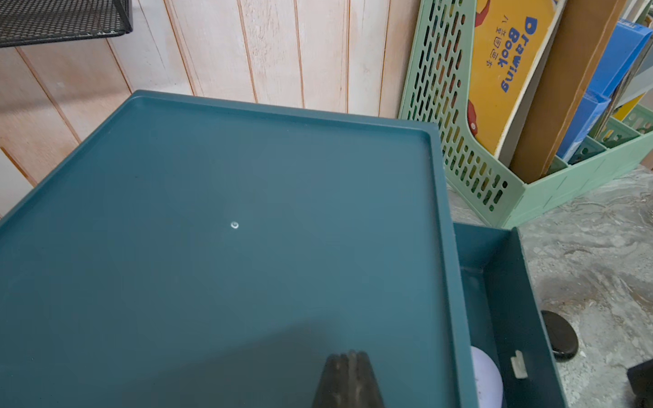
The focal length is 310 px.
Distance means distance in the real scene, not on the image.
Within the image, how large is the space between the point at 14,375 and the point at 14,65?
0.338 meters

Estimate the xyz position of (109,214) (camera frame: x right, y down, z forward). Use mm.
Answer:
(-101, 4, 151)

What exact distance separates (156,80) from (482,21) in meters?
0.383

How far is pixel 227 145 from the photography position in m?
0.180

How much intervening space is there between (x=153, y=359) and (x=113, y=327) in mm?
21

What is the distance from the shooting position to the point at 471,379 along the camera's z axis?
9.9 cm

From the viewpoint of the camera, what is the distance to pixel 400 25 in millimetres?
445

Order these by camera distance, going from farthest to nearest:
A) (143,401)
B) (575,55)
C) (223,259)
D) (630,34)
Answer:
(630,34), (575,55), (223,259), (143,401)

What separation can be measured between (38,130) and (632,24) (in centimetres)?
64.7

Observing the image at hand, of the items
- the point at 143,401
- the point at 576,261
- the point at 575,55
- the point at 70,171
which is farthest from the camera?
the point at 576,261

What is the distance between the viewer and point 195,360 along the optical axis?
0.111 metres

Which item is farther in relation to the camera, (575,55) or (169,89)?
(169,89)

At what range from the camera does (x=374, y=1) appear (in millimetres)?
407

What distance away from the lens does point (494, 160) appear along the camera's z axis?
370mm

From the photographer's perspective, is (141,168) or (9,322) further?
(141,168)

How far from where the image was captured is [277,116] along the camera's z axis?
19.2 cm

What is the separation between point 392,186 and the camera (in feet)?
0.516

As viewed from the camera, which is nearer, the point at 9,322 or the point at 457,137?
the point at 9,322

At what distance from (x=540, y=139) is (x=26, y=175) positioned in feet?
1.961

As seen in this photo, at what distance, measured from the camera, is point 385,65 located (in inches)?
18.80

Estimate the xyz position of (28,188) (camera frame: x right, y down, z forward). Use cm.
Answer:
(-35.3, -1.9, 38.9)

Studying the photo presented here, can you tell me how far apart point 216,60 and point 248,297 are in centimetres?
34.0

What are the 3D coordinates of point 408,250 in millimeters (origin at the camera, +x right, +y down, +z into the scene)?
(36, 19, 133)
